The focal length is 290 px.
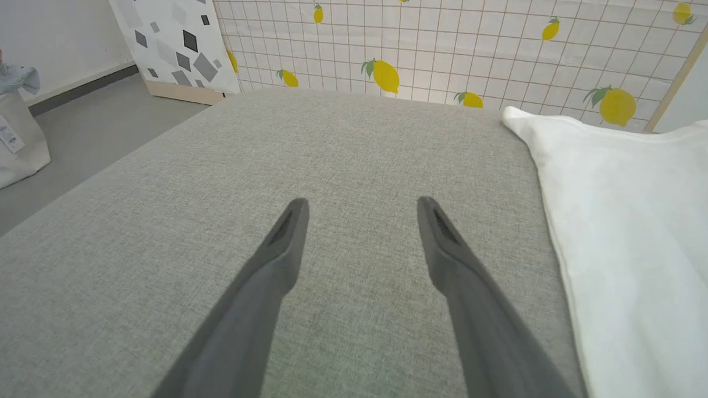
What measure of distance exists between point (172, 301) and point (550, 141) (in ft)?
1.012

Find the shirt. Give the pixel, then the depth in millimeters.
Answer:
[639, 220], 182 millimeters

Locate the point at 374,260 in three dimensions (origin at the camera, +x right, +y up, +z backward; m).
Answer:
(0.012, -0.036, -0.171)

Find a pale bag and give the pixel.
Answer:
(4, 145)

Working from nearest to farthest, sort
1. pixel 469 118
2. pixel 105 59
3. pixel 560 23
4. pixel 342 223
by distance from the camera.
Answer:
pixel 342 223
pixel 469 118
pixel 560 23
pixel 105 59

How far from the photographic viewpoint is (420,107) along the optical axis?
337mm

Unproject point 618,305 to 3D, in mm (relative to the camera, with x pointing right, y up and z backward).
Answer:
(133, -54, -141)

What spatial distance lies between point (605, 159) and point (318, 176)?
0.791 ft

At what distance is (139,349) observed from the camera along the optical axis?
0.143 meters

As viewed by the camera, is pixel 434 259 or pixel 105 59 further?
pixel 105 59

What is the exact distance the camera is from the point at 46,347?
0.146m

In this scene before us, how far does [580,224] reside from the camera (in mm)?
180

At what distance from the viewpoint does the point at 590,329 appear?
13.5 cm

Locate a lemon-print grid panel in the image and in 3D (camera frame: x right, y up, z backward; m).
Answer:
(476, 41), at (0.311, 0.403, -0.709)

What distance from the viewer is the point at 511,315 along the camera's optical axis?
7.5 cm

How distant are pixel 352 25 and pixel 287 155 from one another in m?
0.697

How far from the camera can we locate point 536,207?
196mm

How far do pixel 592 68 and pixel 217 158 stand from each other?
2.766ft

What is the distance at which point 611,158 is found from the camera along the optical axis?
0.775ft

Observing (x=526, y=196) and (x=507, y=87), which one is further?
(x=507, y=87)
